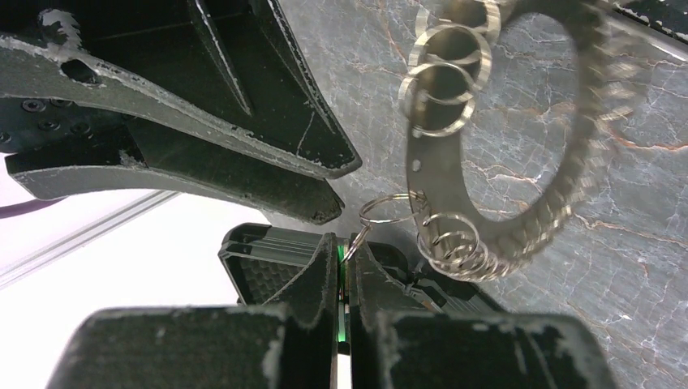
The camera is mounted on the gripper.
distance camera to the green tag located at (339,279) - 9 centimetres.
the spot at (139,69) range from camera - 11 centimetres.
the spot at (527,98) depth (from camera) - 23 centimetres.
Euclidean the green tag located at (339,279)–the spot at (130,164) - 10 centimetres.
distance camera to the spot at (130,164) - 13 centimetres.
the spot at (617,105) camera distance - 19 centimetres.
